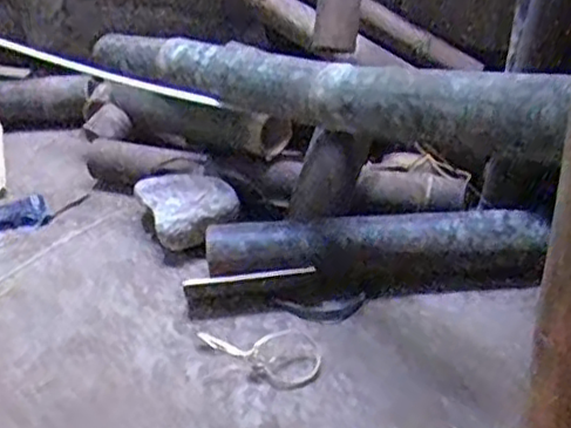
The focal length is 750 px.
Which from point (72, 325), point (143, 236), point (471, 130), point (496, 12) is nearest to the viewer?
point (471, 130)

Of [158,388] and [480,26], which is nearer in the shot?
[158,388]

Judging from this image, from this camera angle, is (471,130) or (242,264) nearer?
(471,130)

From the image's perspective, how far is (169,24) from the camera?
46.96 inches

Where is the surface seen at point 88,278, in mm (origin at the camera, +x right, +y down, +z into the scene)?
(-247, 81, 954)

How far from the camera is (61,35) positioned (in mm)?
1294

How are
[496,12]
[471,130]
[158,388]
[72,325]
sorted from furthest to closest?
[496,12] → [72,325] → [158,388] → [471,130]

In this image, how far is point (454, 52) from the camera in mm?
991

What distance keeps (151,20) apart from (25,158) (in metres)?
0.295

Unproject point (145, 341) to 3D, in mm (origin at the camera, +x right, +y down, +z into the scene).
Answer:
(-159, 146, 866)

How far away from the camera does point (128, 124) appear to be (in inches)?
43.18

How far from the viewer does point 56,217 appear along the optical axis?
1.053m

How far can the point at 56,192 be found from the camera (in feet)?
3.561

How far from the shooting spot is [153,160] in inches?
41.57

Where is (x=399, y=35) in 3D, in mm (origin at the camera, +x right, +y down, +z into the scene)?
(160, -250, 1042)

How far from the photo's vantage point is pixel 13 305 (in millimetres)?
928

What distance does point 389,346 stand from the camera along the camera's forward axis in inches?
32.57

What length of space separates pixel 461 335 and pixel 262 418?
24.2 centimetres

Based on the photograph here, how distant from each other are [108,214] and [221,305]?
26.5 centimetres

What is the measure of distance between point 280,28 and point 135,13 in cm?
29.2

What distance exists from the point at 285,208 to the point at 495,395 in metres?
0.361

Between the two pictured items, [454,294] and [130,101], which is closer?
[454,294]

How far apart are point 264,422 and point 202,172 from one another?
369 mm
